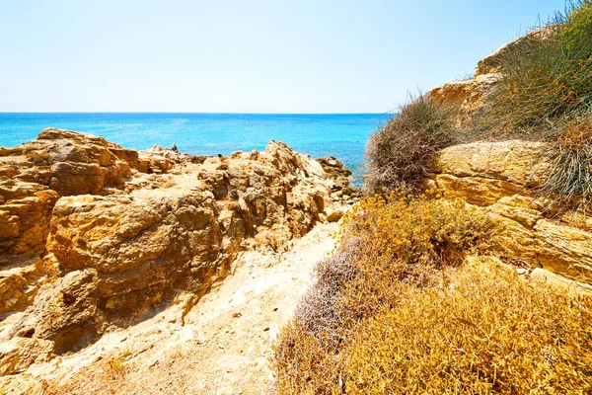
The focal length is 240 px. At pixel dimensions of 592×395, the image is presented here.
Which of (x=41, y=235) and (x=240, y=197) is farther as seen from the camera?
(x=240, y=197)

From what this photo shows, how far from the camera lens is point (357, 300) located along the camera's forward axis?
2.93 m

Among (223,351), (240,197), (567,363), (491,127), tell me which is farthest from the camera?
(240,197)

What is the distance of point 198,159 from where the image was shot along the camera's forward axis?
1060 centimetres

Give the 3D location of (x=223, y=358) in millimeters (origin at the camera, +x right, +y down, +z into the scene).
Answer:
(-975, 2169, 3168)

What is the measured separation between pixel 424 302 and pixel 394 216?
82.4 inches

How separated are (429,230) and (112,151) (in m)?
7.56

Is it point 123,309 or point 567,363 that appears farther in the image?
point 123,309

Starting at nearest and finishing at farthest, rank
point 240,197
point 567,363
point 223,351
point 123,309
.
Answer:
point 567,363, point 223,351, point 123,309, point 240,197

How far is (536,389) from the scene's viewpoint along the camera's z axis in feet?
4.79

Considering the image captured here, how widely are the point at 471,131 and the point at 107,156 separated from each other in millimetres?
8276

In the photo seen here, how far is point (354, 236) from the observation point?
4145 mm

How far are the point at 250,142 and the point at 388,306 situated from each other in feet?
110

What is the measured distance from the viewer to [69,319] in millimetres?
3570

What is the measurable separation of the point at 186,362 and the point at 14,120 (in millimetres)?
113250

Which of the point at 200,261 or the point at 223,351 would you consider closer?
the point at 223,351

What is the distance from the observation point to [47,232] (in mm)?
4277

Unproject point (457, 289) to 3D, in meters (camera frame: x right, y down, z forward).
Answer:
(1.80, 1.03, 2.63)

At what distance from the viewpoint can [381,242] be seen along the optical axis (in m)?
3.71

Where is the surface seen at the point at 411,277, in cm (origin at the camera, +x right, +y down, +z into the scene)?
(156, 108, 317)

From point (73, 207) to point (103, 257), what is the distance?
3.61ft

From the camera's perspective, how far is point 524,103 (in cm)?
442

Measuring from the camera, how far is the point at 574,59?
3.81 metres
